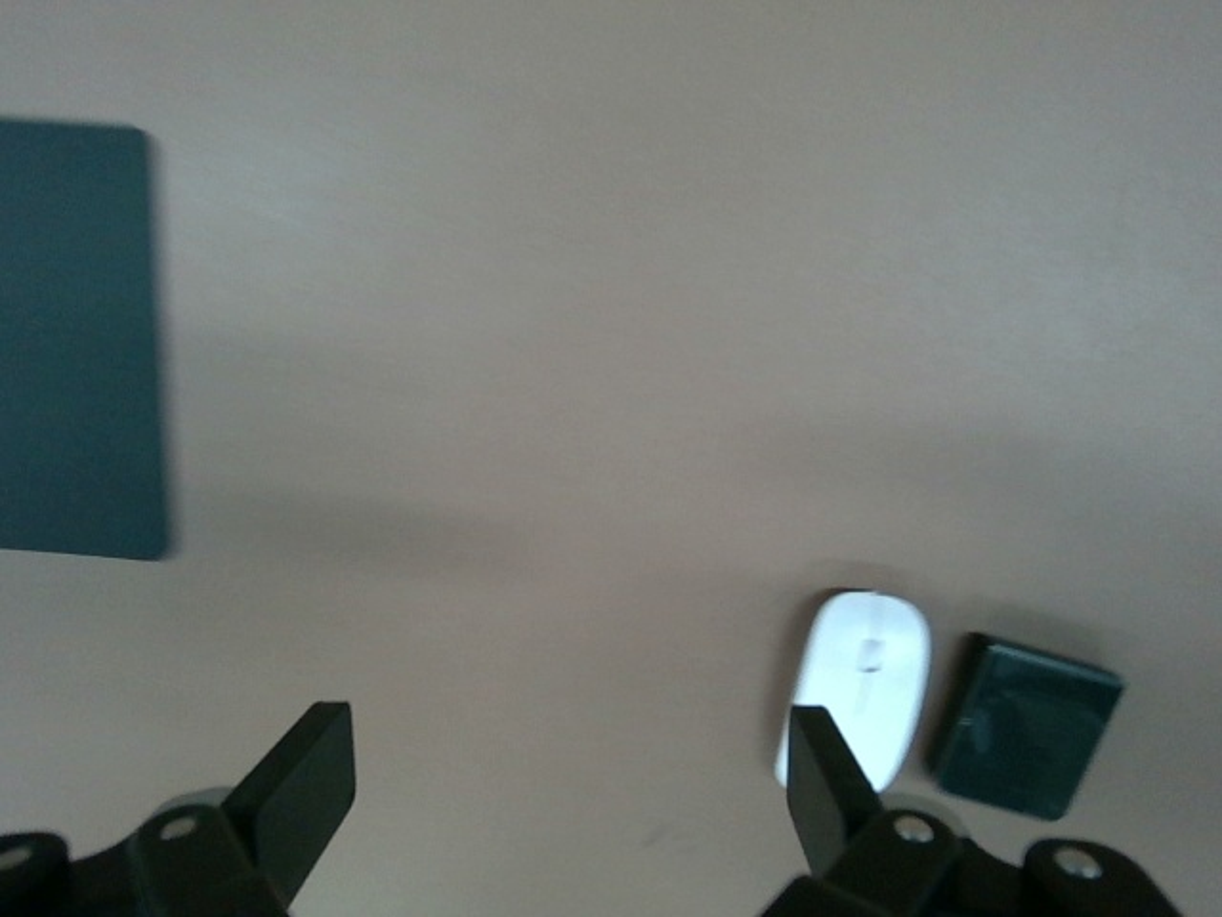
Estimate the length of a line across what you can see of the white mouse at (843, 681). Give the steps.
Actual size: about 6.0 cm
Edge pixels: (801, 669), (920, 703)
Apparent size = sqrt((920 - 801)^2 + (703 - 669)^2) = 124 px
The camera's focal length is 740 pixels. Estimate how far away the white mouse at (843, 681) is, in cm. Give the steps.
Distance = focal length * actual size / apparent size = 740 * 6.0 / 124 = 35.8 cm
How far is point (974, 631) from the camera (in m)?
0.373
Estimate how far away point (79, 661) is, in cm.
38.9
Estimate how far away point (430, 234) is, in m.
0.342
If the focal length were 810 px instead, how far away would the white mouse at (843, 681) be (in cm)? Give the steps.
Distance = focal length * actual size / apparent size = 810 * 6.0 / 124 = 39.2 cm
